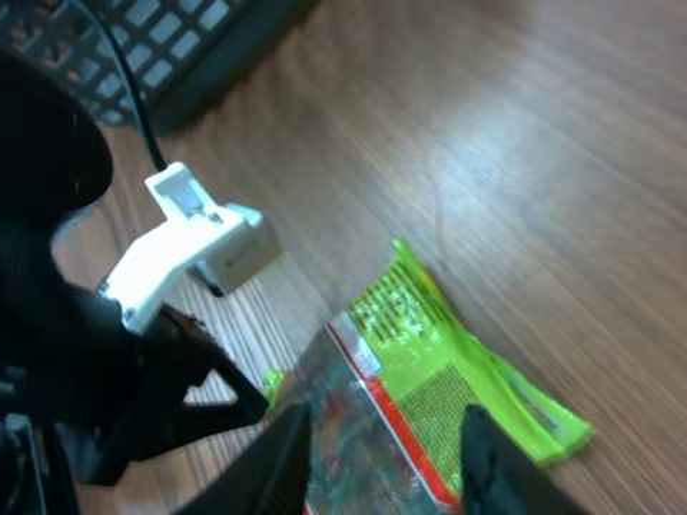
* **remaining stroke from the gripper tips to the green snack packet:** 132 mm
